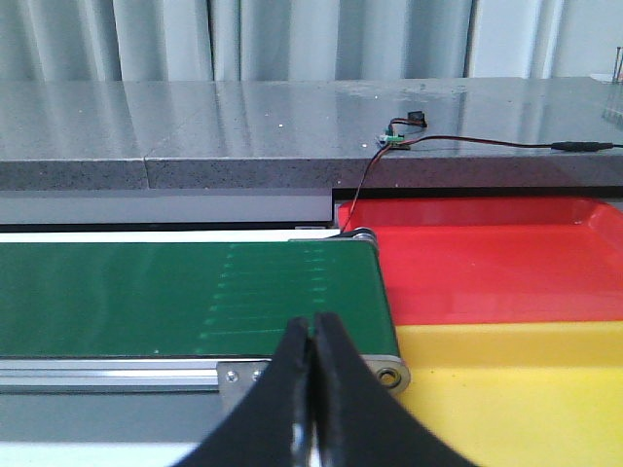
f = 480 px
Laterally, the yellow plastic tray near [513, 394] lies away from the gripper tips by 14.2 cm right.
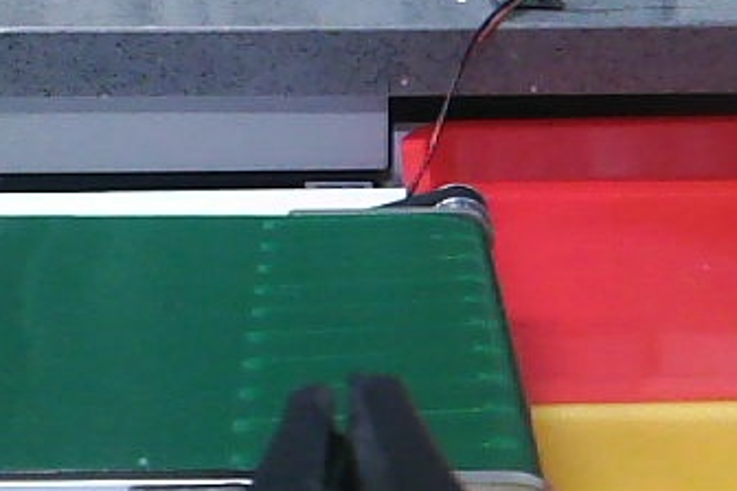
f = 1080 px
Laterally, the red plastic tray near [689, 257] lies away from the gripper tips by 16.5 cm right.
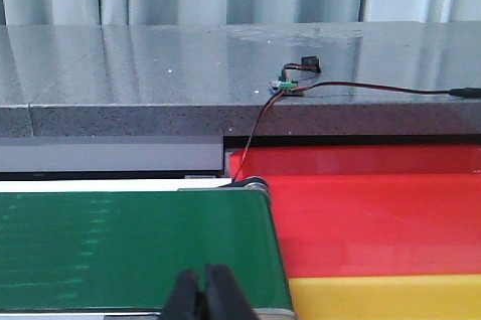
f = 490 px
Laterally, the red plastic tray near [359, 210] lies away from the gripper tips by 16.3 cm right.
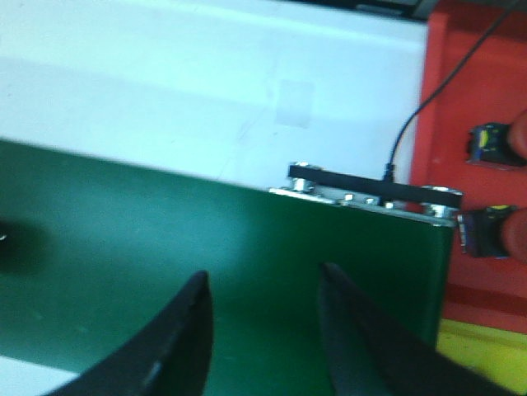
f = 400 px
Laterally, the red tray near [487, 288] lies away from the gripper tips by 17.9 cm right.
